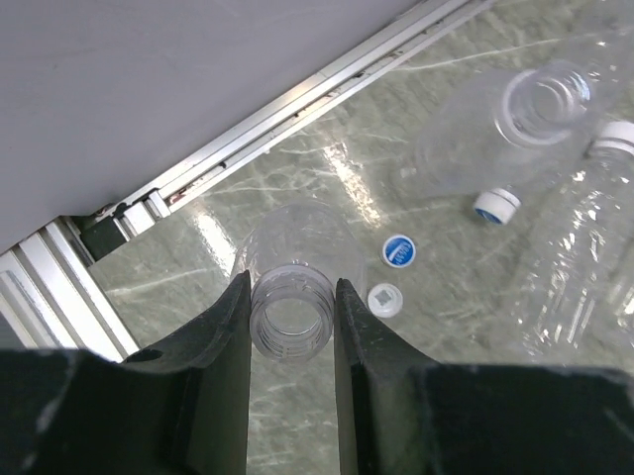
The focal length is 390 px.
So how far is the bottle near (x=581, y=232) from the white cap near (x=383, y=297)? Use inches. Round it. 8 inches
